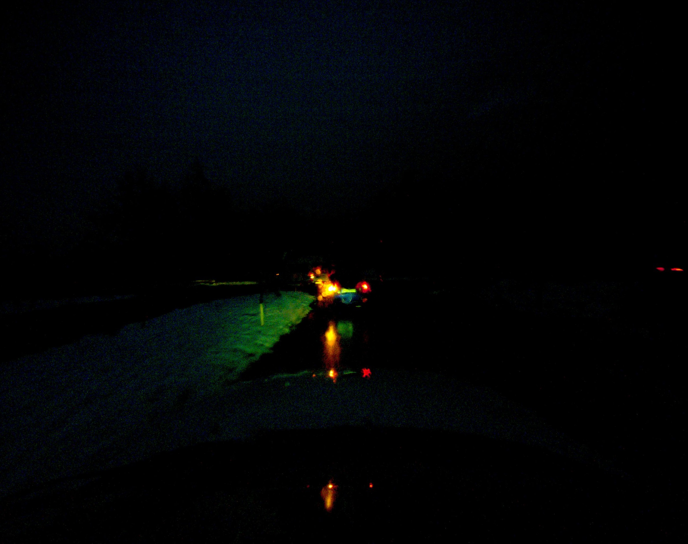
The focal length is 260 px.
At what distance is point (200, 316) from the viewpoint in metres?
7.55

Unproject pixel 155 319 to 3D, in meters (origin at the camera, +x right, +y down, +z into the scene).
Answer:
(-5.57, 1.40, 7.42)

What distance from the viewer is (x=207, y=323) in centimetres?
663

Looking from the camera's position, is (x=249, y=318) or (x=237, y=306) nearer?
(x=249, y=318)

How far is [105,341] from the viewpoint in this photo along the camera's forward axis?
5083 mm

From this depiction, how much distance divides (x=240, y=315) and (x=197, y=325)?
54.4 inches

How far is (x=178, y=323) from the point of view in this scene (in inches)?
265

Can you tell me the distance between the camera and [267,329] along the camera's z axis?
20.7ft

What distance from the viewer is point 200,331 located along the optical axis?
5728 mm

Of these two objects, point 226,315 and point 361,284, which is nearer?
point 226,315

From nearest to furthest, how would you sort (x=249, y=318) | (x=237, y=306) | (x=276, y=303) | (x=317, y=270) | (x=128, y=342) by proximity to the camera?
1. (x=128, y=342)
2. (x=249, y=318)
3. (x=237, y=306)
4. (x=276, y=303)
5. (x=317, y=270)

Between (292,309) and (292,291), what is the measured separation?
7.84m

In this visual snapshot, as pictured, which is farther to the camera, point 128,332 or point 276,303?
point 276,303

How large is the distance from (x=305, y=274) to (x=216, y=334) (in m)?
14.5

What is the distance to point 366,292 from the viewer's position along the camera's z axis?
31.9ft

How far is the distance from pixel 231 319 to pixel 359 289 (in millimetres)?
4421

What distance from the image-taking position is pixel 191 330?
5879mm

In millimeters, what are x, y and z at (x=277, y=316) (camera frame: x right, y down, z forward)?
(-2191, 1385, 7898)

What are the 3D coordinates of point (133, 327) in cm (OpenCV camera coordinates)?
(-531, 139, 633)

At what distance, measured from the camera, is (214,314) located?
25.6ft

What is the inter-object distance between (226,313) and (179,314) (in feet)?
4.86

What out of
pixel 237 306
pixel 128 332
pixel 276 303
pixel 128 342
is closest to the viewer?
pixel 128 342

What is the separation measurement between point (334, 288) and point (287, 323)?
287 cm
